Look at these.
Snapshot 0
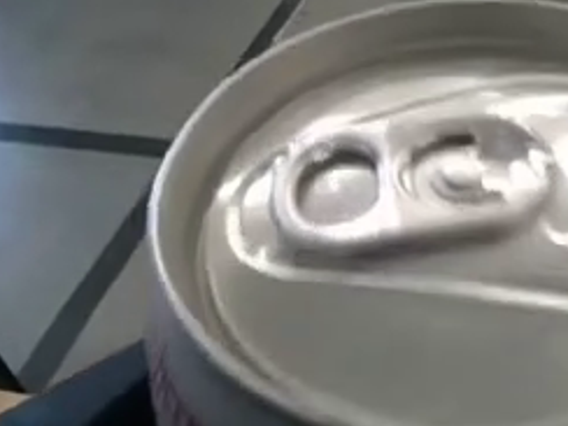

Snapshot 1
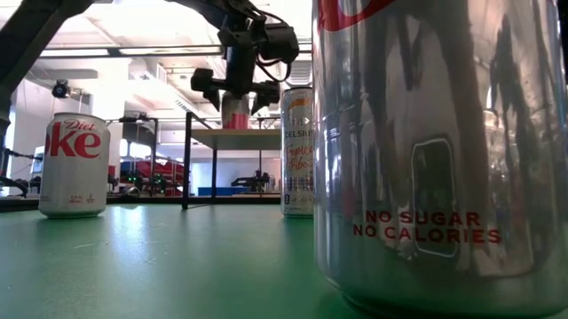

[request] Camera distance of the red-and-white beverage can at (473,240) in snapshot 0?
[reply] 0.073m.
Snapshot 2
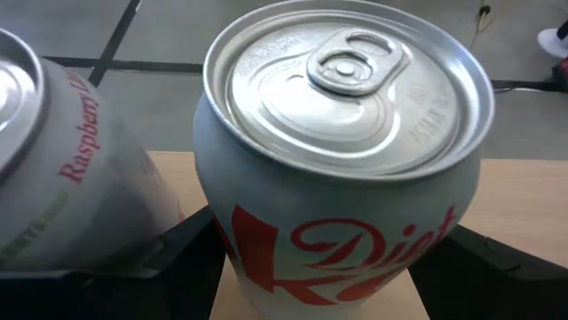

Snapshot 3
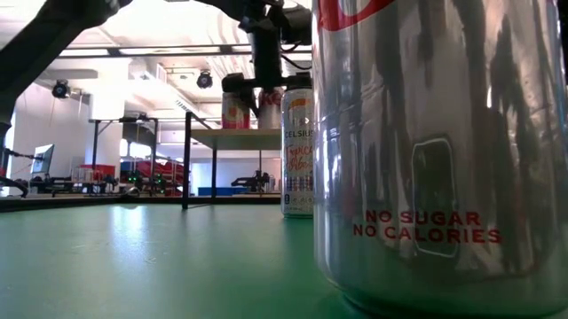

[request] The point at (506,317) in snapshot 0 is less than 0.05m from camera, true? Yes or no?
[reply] No.
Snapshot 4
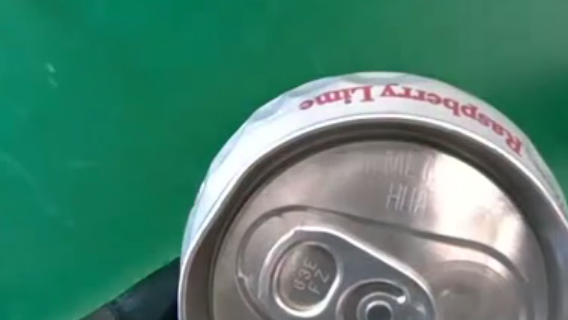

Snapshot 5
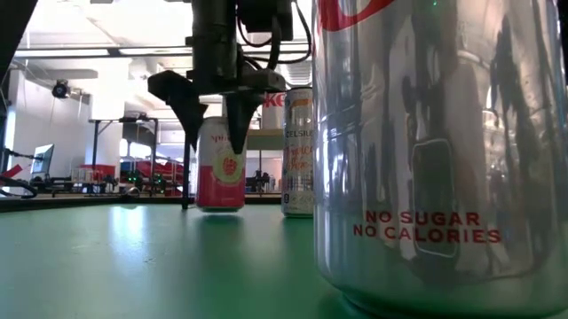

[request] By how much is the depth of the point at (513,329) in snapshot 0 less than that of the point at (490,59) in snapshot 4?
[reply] 0.111m.
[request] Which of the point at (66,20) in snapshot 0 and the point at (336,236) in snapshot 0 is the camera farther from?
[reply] The point at (66,20) in snapshot 0.
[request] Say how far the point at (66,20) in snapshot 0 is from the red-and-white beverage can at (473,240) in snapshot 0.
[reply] 2.591m.
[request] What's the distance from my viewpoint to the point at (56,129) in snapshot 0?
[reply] 2.060m.
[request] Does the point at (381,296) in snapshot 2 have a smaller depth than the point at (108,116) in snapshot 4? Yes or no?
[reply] Yes.
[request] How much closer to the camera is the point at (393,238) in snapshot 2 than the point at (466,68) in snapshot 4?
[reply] 0.116m.
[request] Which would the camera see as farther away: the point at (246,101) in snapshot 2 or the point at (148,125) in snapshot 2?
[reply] The point at (148,125) in snapshot 2.
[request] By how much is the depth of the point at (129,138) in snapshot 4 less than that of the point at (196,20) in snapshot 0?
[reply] 2.153m.
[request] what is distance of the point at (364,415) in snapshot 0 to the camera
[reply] 0.064m.
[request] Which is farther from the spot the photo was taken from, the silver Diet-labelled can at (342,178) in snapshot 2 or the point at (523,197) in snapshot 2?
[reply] The point at (523,197) in snapshot 2.
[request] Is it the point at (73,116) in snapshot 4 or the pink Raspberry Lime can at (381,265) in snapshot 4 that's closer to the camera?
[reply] The pink Raspberry Lime can at (381,265) in snapshot 4.
